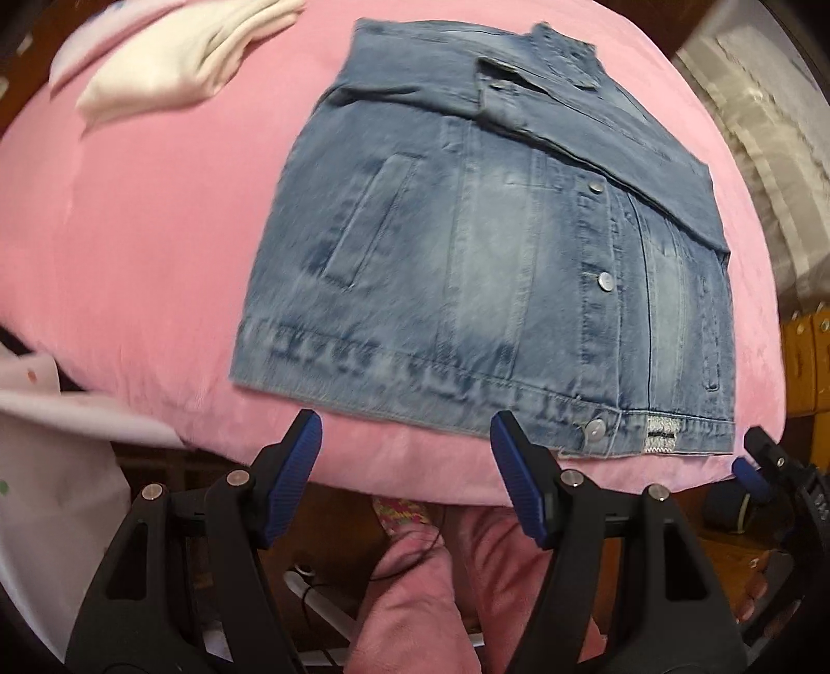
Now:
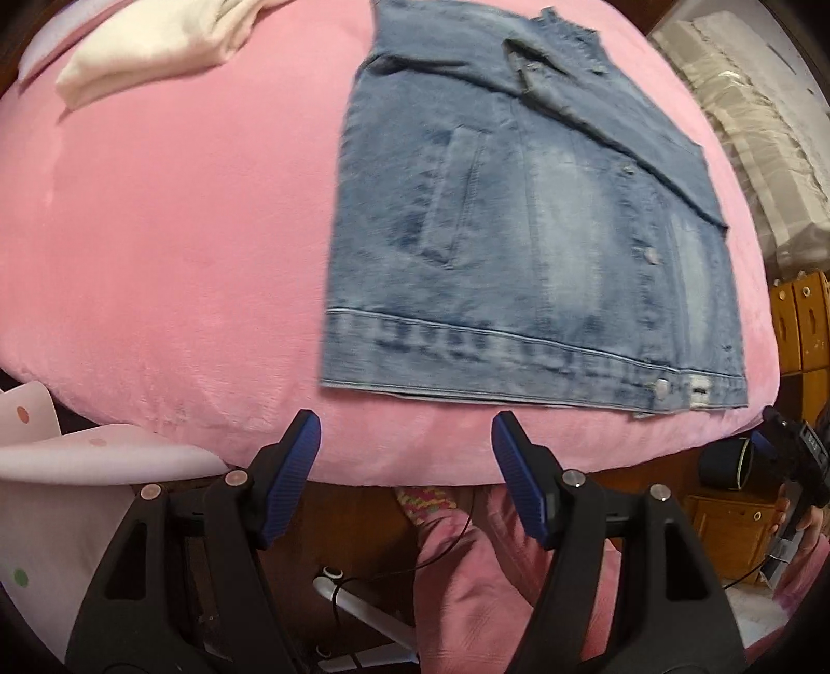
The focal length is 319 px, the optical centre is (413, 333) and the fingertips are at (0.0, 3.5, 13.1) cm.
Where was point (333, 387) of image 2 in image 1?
[236, 383]
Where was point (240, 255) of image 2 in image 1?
[190, 272]
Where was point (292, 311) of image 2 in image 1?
[220, 320]
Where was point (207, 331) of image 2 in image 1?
[161, 329]
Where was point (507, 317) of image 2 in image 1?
[399, 339]
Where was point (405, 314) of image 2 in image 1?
[301, 329]
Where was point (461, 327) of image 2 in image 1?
[349, 344]
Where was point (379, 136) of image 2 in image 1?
[312, 169]
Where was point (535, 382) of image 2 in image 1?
[422, 404]
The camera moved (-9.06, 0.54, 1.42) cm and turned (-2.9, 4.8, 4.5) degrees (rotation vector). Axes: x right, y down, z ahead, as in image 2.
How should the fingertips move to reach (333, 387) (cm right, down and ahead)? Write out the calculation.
In image 1: (236, 383)
Lens distortion: too large to triangulate
Depth by eye ~ 17.6 cm
Right of the camera = (x - centre x) * depth / focal length = (333 - 413) * 17.6 / 319 = -4.4 cm
Down from the camera = (y - centre y) * depth / focal length = (387 - 333) * 17.6 / 319 = 3.0 cm
From the fingertips = (right, down, depth) - fingertips = (-4.4, 3.0, 17.6) - (0.0, 3.5, 13.1) = (-4.4, -0.5, 4.5) cm
Between the fingers? no
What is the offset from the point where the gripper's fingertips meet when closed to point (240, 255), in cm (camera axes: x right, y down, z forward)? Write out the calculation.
In image 1: (190, 272)
Lens distortion: too large to triangulate
Depth by eye ~ 18.3 cm
Right of the camera ~ -11.4 cm
Down from the camera ~ -5.1 cm
From the fingertips = (right, down, depth) - fingertips = (-11.4, -5.1, 18.3) - (0.0, 3.5, 13.1) = (-11.4, -8.6, 5.2) cm
Between the fingers? no
